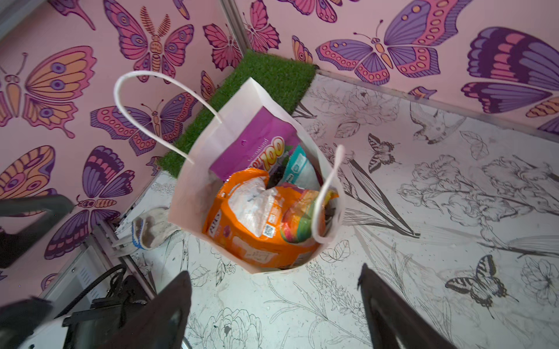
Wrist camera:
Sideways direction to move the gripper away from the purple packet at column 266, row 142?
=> right
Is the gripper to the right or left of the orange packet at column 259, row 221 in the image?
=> right
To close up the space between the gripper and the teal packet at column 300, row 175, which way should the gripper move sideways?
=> right
